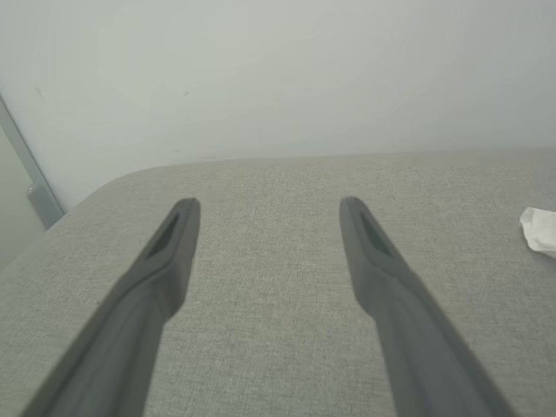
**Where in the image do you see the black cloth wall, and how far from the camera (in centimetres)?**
black cloth wall not found

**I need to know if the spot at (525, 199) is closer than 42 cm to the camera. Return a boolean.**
true

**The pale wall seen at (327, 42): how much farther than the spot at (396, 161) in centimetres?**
12.1

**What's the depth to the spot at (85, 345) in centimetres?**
6.2

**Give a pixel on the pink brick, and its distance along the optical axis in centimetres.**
no pink brick visible

